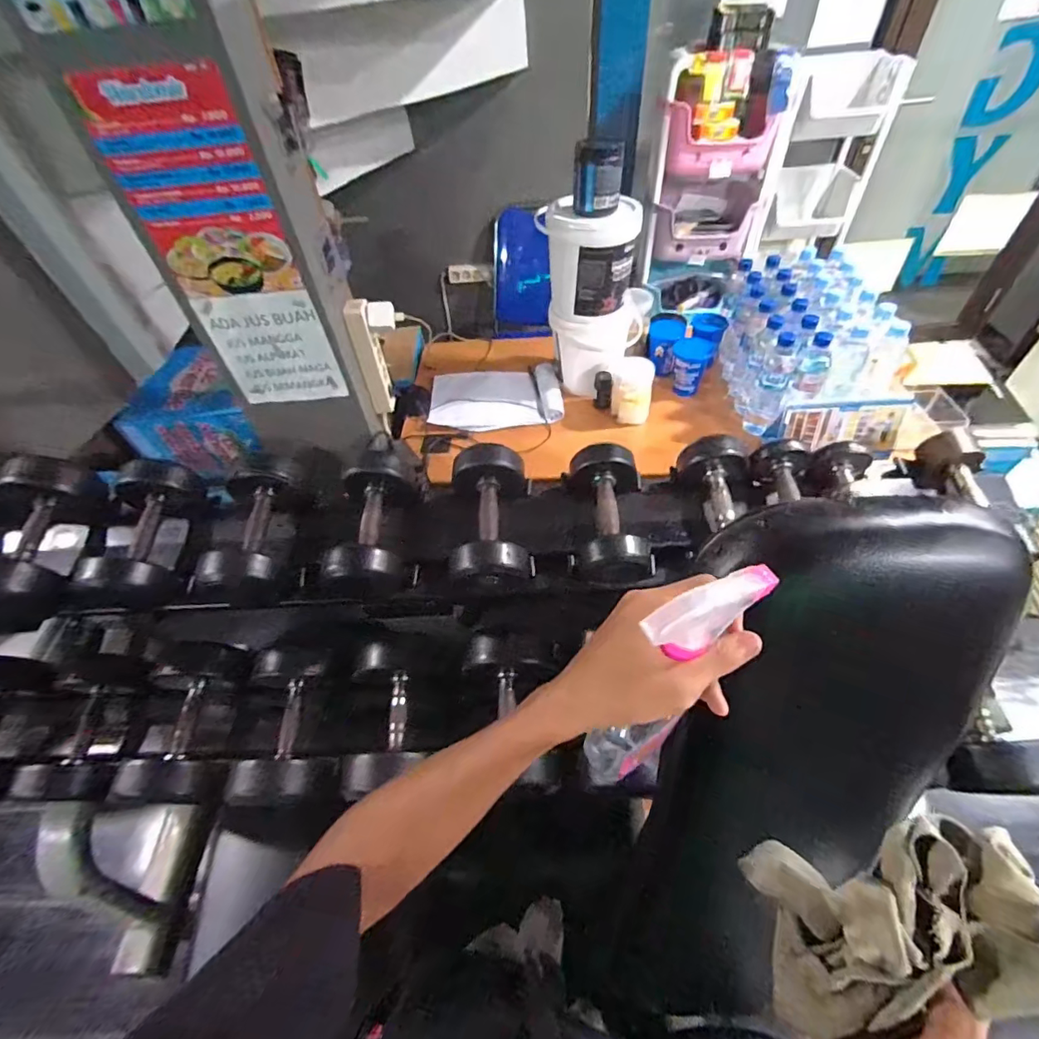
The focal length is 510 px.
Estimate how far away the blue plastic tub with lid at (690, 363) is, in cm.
125.9
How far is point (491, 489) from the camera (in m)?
0.865
